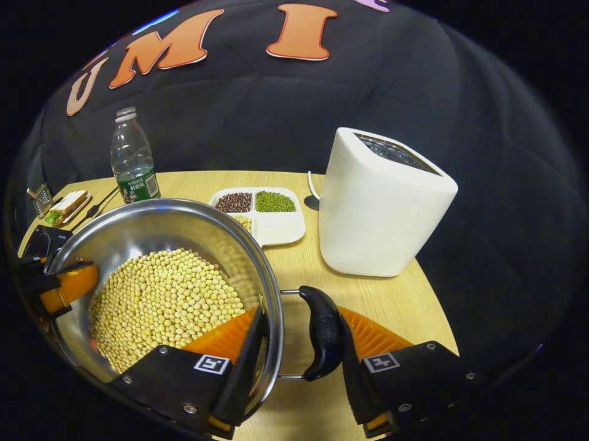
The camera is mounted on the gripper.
Need depth of the point at x=427, y=235 from the camera. Answer: ~18.5 cm.
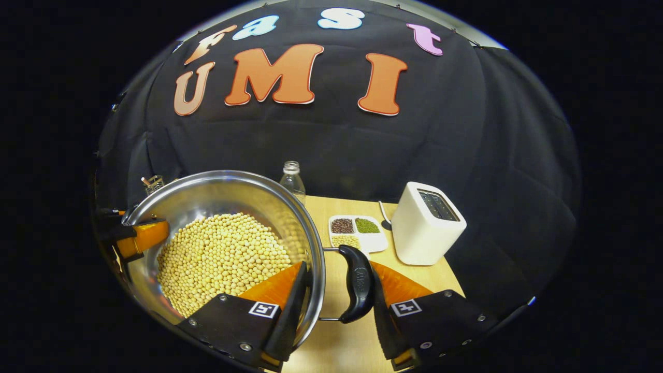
Need depth of the point at x=227, y=209 from the camera. Answer: ~20.2 cm.
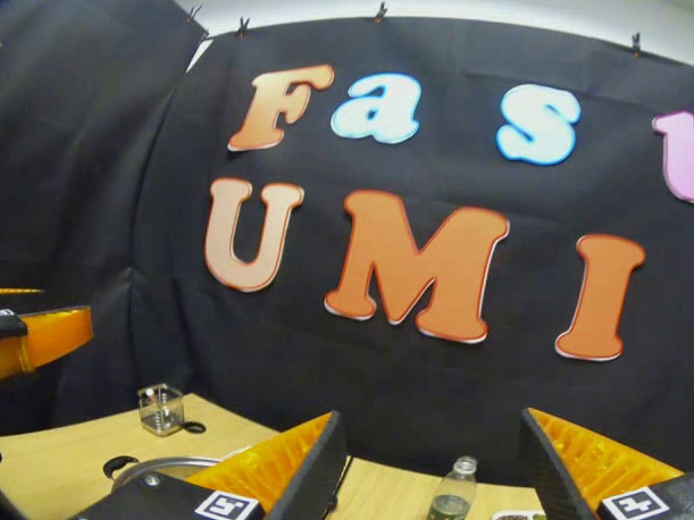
Need depth of the point at x=225, y=343 from the camera. Answer: ~93.3 cm.
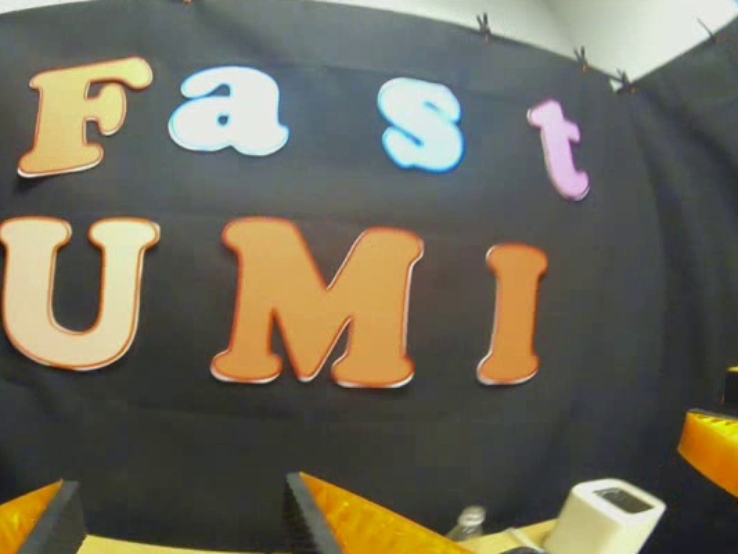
Need depth of the point at x=384, y=468 from the camera. Answer: ~77.6 cm.
